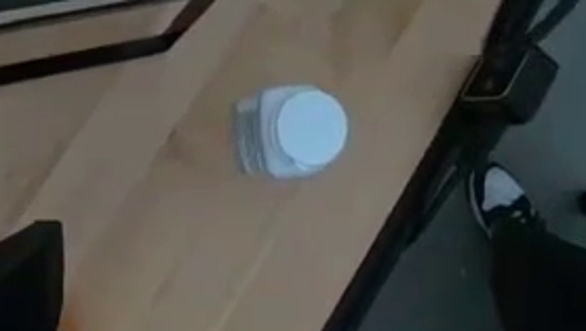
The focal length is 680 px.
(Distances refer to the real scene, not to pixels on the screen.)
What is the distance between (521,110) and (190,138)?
20.6cm

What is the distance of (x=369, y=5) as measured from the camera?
0.460m

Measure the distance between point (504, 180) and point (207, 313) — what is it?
43.55 inches

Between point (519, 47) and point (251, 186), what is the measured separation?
0.191m

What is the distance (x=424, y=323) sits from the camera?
1.422 metres

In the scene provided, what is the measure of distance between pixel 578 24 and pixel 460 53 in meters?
1.210

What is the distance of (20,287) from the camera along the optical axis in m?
0.084

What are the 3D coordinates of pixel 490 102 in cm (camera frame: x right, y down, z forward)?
(12.2, -4.0, 44.2)

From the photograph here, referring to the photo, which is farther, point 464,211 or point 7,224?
point 464,211

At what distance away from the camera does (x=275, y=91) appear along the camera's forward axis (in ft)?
1.222

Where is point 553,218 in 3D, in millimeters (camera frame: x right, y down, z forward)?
(552, 111, 1526)

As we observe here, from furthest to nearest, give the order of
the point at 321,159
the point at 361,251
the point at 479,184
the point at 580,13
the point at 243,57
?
1. the point at 580,13
2. the point at 479,184
3. the point at 361,251
4. the point at 243,57
5. the point at 321,159

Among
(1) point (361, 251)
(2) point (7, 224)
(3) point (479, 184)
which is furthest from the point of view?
(3) point (479, 184)

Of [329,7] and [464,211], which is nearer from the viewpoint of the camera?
[329,7]

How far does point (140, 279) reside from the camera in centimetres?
40.6

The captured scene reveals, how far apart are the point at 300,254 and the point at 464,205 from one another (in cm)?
107.0

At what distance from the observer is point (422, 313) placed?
1.420m

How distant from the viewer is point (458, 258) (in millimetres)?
1447

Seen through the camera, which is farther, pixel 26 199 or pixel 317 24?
pixel 317 24

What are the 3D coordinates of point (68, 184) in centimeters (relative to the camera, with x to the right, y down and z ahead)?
(-13.2, 1.1, 39.1)

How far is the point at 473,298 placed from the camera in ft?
4.791

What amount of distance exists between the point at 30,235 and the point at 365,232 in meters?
0.375

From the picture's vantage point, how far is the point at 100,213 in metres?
0.397
